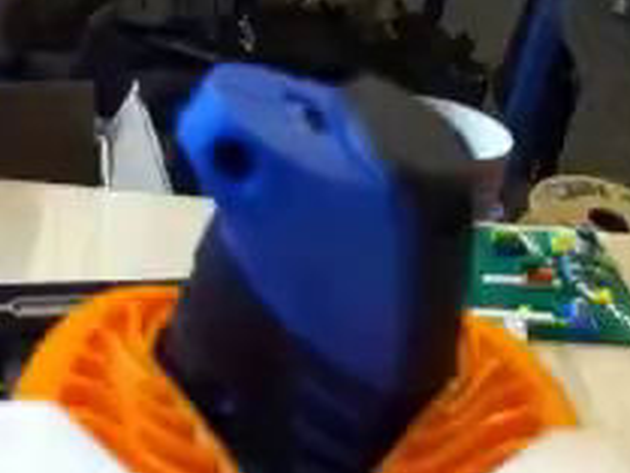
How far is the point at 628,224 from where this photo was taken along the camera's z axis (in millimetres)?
1378

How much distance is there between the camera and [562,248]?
37.31 inches

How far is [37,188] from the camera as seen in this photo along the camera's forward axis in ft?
2.969

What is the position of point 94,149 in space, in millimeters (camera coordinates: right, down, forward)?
(-223, -88, 1108)

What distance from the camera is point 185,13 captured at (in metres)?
3.330

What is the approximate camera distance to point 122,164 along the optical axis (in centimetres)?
107.1

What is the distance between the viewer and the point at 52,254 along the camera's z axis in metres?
0.832

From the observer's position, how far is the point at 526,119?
2500 mm

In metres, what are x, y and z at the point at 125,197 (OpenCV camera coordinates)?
(-0.159, -0.033, 0.917)

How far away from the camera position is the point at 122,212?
0.898m

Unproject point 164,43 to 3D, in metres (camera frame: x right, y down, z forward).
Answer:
(-0.399, -0.508, 2.902)

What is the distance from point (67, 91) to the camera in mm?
1204
